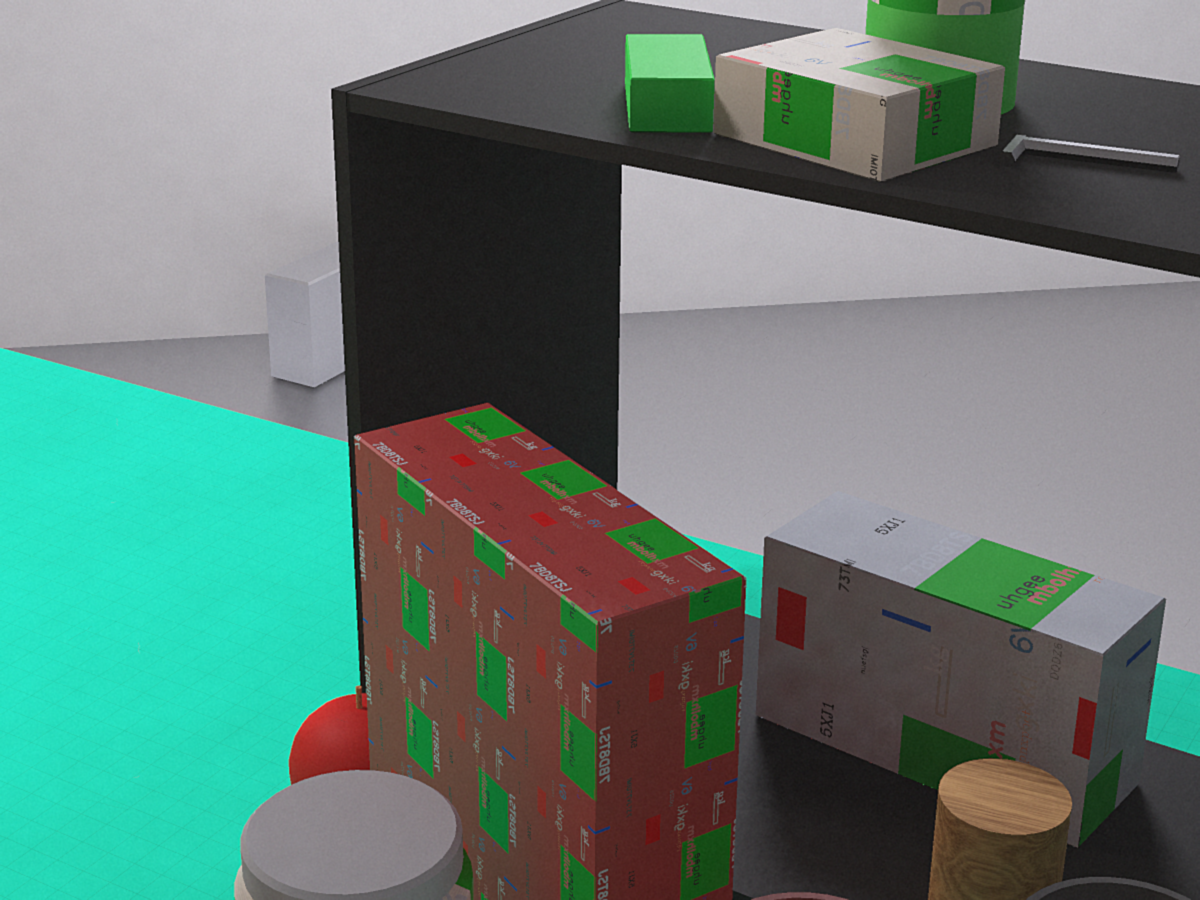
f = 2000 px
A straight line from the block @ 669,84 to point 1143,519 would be 255.3 cm long.
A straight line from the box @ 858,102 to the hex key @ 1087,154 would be 8.9 cm long.
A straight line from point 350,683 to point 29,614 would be 18.7 cm long.
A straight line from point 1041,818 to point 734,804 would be 15.6 cm long.
